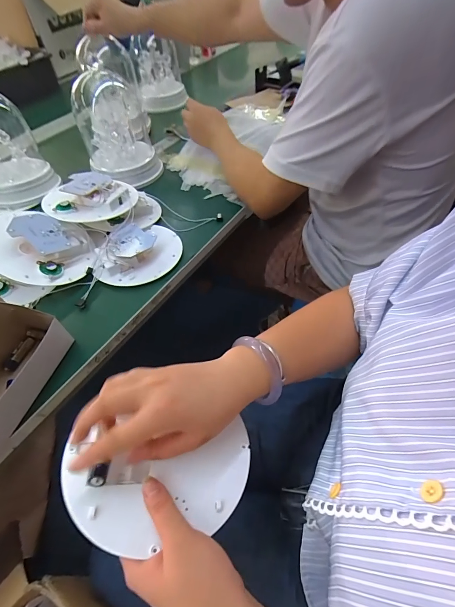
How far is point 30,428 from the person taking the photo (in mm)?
363

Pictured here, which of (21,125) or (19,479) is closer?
(21,125)

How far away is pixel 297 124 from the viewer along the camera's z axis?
45.2 cm

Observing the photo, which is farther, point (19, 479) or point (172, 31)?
point (19, 479)

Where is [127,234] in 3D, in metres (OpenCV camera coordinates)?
(-0.159, -0.109, 0.515)

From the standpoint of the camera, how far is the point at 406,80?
401 mm

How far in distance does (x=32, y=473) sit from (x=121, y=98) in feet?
3.633

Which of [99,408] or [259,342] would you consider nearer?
[99,408]

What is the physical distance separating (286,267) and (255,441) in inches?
16.78

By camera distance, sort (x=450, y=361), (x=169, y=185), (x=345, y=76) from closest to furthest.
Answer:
(x=450, y=361)
(x=345, y=76)
(x=169, y=185)

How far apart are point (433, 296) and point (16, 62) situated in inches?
51.46

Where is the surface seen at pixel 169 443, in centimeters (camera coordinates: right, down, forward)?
(-4.5, 11.2, 23.8)

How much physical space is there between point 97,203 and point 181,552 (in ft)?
1.587

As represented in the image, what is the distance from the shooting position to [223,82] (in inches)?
75.99

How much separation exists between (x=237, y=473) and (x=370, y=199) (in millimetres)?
503

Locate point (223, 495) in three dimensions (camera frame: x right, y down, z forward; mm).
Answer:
(-2, 160, 243)

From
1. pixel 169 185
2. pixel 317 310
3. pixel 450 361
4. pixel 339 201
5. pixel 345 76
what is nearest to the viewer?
pixel 450 361

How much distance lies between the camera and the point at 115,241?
0.507 metres

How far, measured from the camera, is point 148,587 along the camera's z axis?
19.5 centimetres

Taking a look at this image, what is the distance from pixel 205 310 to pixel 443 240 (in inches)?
35.60

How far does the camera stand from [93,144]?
671 millimetres

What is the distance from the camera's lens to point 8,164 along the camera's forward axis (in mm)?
639

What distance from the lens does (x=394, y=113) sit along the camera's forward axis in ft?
1.365
